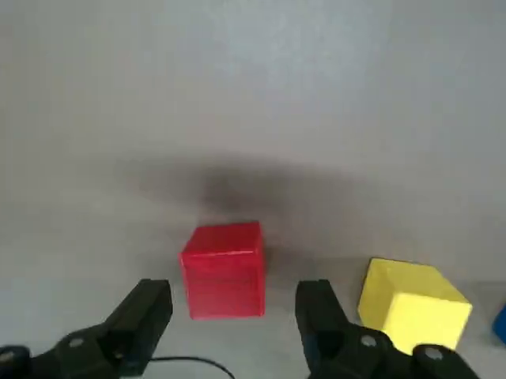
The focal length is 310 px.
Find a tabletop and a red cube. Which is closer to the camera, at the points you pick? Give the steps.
Tabletop: pixel (238, 103), depth ≈ 20.9 cm
Red cube: pixel (224, 275), depth ≈ 18.6 cm
Depths: 18.6 < 20.9
Closer: red cube
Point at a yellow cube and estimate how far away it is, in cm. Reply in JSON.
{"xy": [416, 305], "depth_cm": 18.8}
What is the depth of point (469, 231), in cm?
22.7
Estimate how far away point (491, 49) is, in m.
0.194
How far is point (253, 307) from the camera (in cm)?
19.2
